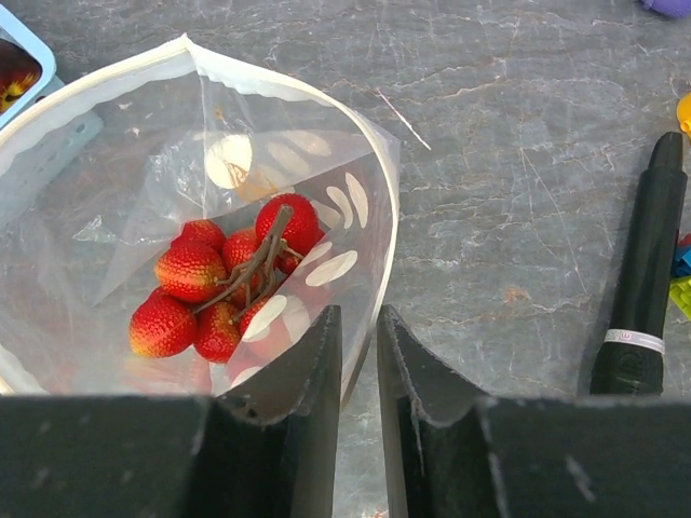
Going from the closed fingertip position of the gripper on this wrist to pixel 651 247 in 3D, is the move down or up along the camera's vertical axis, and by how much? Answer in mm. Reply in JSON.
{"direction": "up", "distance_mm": 26}

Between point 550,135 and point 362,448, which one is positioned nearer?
point 362,448

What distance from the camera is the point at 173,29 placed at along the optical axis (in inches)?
15.78

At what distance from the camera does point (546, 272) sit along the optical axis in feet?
1.18

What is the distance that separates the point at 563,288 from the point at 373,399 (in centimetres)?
17.1

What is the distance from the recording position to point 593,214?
1.198 feet

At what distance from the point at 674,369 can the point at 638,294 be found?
2.92 inches

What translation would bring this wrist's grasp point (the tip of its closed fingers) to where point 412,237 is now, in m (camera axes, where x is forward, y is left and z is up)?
(0.218, -0.049, 0.034)

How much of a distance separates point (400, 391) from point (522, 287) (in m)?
0.30

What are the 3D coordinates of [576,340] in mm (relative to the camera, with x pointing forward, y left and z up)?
(350, -177, -63)

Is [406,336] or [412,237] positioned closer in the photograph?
[406,336]

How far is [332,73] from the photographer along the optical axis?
390 mm

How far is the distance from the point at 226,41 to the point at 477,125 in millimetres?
223

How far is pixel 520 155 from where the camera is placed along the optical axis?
0.37 metres

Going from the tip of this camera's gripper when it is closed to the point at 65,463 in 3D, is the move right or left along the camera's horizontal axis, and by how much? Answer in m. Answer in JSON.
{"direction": "left", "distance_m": 0.023}

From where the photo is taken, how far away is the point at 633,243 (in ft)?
1.13

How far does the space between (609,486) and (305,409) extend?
48 millimetres

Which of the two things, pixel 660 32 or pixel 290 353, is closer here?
pixel 290 353

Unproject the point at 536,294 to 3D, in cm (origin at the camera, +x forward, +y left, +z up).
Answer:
(35.7, -14.8, -2.7)

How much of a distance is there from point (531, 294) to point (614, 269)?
0.230 feet

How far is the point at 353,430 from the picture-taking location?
1.134ft

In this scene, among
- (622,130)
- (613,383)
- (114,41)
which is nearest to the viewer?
(613,383)

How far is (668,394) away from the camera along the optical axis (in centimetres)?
34.2

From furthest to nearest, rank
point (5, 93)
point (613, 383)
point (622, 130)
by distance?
point (622, 130), point (5, 93), point (613, 383)

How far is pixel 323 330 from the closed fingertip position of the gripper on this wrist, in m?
0.03

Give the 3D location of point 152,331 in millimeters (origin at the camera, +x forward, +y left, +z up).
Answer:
(220, 89, -34)

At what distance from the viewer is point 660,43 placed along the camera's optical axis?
38.6 cm
